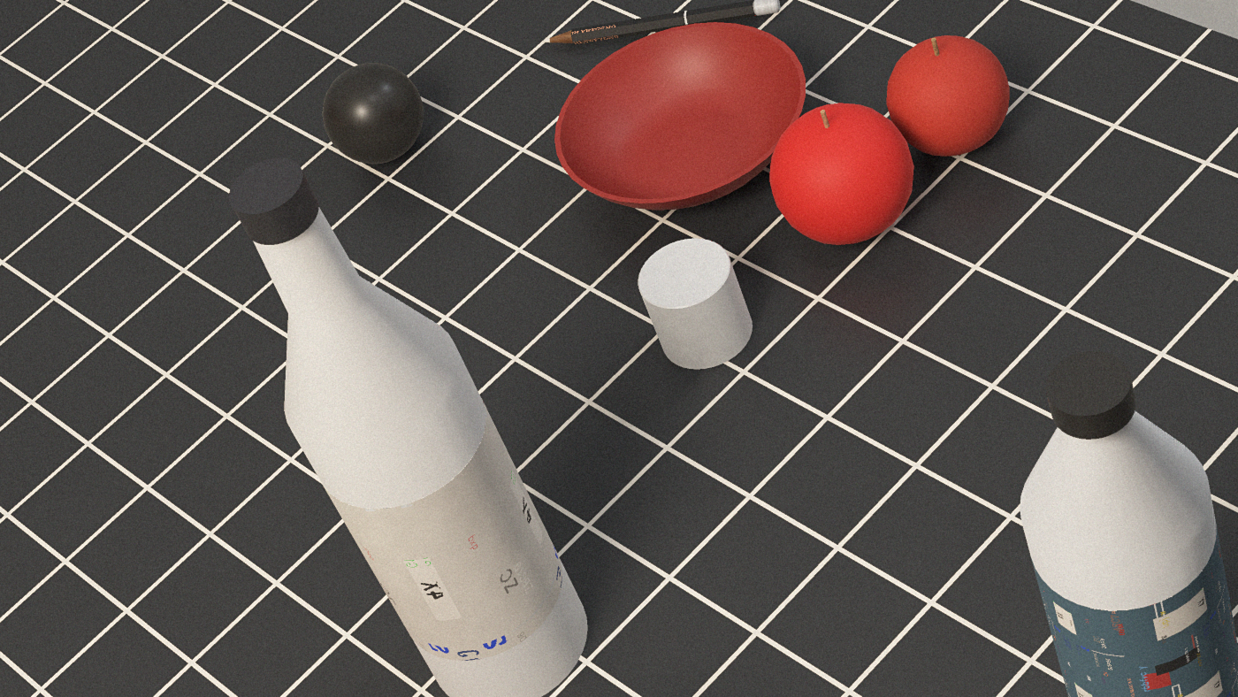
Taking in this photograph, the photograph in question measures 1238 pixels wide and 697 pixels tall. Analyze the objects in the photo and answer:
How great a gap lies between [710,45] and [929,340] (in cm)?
24.7

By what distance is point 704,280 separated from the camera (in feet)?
3.972

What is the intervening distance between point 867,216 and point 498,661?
11.70 inches

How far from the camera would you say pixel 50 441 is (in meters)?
1.335

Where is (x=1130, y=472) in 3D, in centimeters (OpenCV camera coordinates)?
(18.2, 4.4, 88.4)

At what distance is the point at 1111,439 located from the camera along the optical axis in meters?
0.877

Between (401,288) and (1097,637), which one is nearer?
(1097,637)

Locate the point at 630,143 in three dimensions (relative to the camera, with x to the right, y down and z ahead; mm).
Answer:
(7, -112, 1358)

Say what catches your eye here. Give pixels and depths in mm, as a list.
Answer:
- bottle [1126,546]: 892 mm
- pencil [667,21]: 1416 mm

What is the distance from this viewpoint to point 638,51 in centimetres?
136.8

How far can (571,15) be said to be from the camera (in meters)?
1.456

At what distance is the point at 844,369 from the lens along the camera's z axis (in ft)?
3.968

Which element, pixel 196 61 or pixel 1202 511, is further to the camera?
pixel 196 61

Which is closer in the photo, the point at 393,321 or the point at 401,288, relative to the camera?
the point at 393,321

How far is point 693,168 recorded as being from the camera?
1.331 metres

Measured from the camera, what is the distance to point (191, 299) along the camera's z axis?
4.532ft

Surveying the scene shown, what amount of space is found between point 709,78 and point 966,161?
0.162 m

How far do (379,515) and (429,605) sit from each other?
0.064 metres
